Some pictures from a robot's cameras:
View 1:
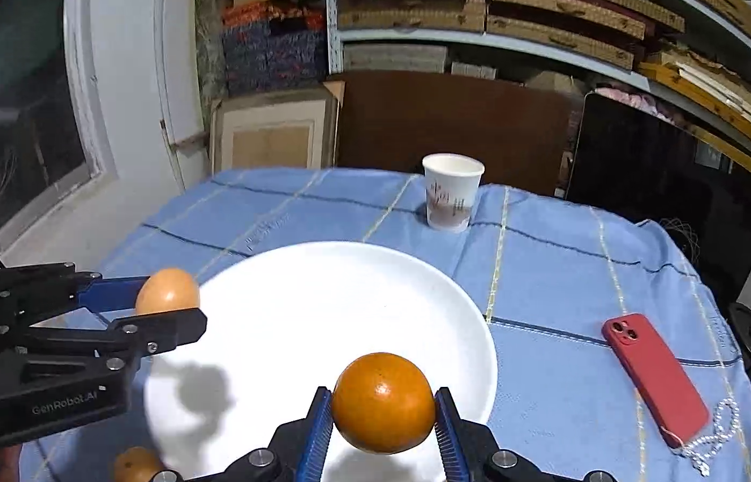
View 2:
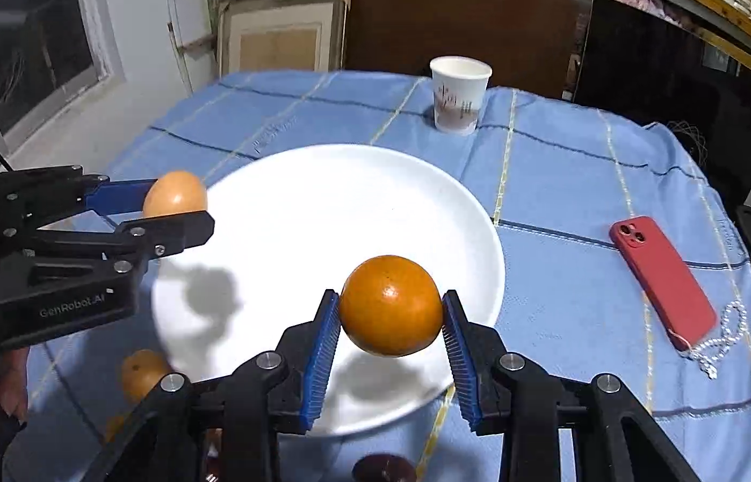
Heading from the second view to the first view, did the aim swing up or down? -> up
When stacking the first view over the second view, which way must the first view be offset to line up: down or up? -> up
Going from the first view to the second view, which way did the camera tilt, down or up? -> down
